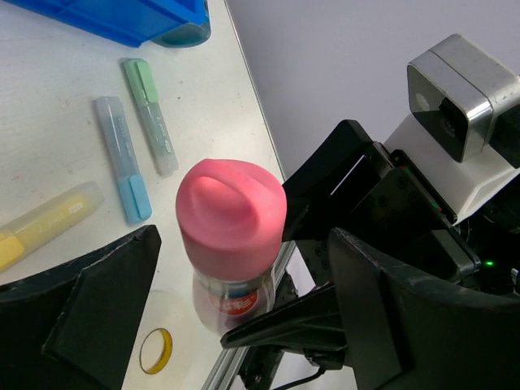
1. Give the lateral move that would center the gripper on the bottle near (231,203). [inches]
0.1 in left
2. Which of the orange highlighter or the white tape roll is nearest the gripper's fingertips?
The orange highlighter
